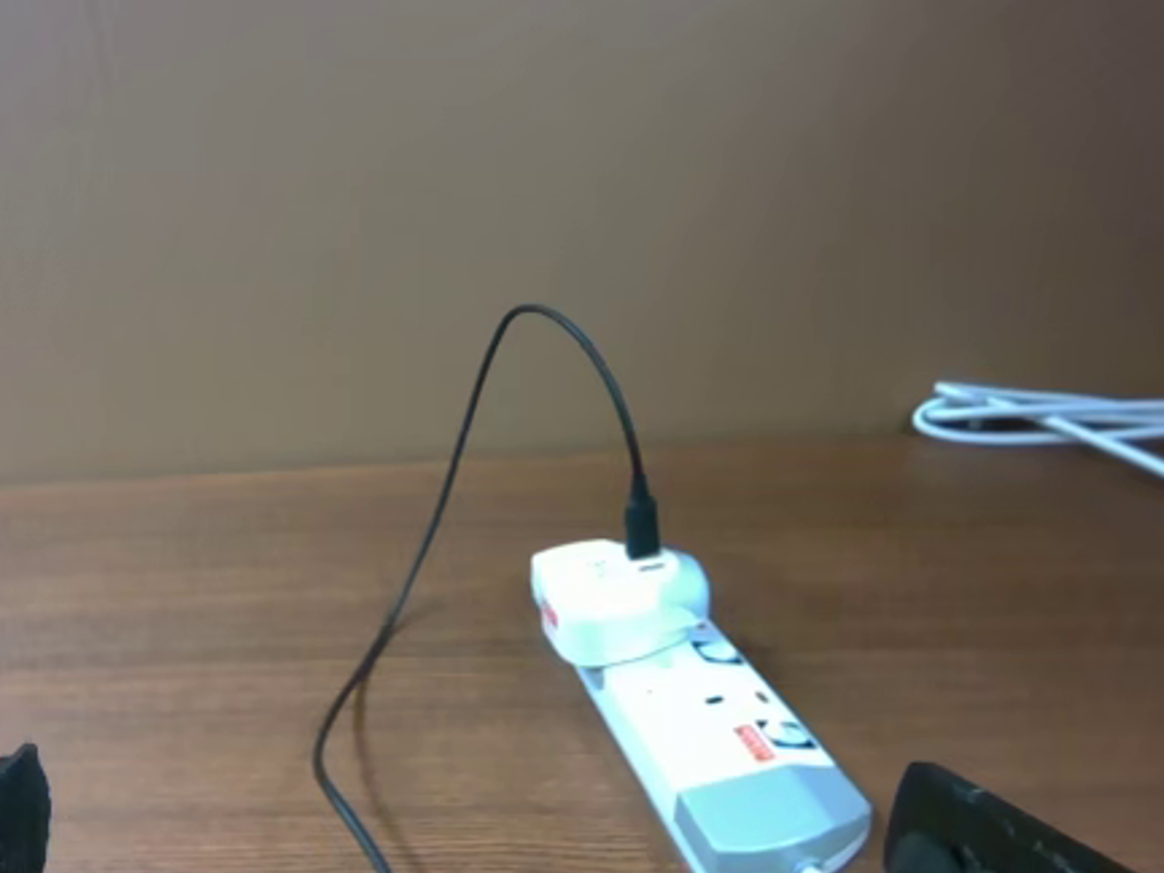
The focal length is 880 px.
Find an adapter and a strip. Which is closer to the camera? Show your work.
Adapter: pixel (618, 599), depth ≈ 36.0 cm
Strip: pixel (726, 755), depth ≈ 31.7 cm
Comparison: 31.7 < 36.0
Answer: strip
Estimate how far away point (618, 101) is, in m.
0.55
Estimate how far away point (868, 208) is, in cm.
57.5
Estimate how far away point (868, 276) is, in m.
0.59
